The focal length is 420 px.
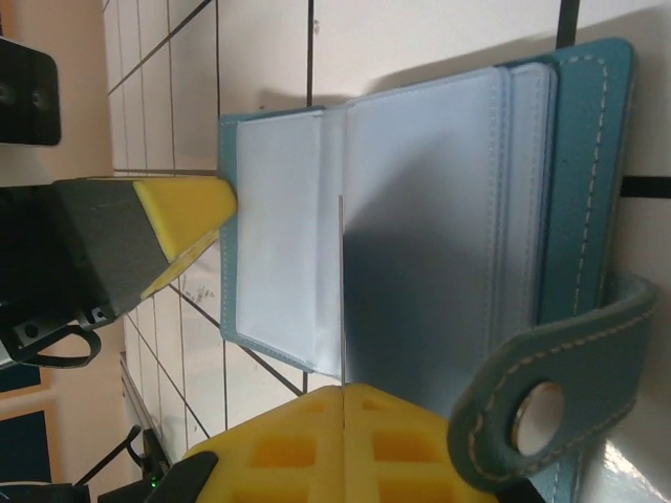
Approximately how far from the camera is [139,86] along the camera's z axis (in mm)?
402

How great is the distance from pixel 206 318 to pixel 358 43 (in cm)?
22.0

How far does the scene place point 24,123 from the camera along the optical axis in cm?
18.3

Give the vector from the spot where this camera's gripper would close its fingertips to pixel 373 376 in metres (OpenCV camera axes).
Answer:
(0.009, 0.001, 0.029)

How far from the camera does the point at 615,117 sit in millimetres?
74

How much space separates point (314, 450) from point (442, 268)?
5.4 cm

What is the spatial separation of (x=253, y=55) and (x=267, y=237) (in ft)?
0.316

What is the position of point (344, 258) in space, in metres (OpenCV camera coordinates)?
(0.003, 0.001, 0.128)

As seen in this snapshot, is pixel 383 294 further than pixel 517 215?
Yes

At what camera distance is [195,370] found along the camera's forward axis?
0.330 metres

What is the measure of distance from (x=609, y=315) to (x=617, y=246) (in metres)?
0.024

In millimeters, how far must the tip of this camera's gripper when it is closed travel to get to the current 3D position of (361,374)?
33

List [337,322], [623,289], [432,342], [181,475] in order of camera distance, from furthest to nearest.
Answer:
[337,322]
[432,342]
[623,289]
[181,475]

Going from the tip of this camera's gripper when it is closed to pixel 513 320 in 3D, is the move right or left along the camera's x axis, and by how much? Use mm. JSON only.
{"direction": "right", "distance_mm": 37}

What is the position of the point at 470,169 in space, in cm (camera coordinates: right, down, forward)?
(3.1, -2.0, 9.4)

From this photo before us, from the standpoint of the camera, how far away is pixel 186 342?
346 mm

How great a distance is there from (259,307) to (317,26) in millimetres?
115

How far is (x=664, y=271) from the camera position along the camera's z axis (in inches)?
2.98

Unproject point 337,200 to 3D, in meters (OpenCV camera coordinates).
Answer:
(0.001, -0.018, 0.134)

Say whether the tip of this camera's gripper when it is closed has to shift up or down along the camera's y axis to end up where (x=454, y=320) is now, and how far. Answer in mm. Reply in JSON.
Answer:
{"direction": "up", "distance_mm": 19}

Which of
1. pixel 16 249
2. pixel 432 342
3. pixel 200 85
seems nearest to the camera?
pixel 432 342

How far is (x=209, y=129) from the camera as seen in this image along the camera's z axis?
0.849ft

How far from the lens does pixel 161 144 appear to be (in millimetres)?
352

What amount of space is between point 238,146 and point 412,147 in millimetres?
101

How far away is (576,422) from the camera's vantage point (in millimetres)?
64

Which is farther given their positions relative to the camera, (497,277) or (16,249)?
(16,249)

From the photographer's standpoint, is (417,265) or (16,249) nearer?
(417,265)
